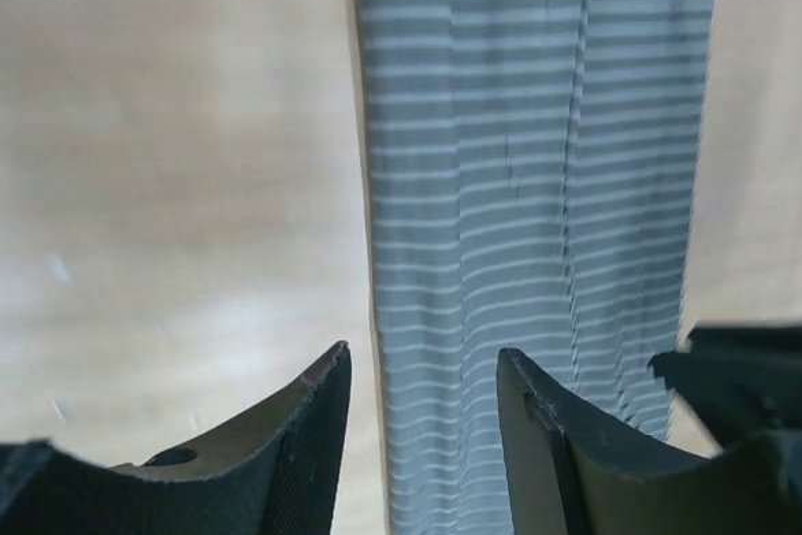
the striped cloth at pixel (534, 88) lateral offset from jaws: Right: 1.9 inches
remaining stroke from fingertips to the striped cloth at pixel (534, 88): 5.5 inches
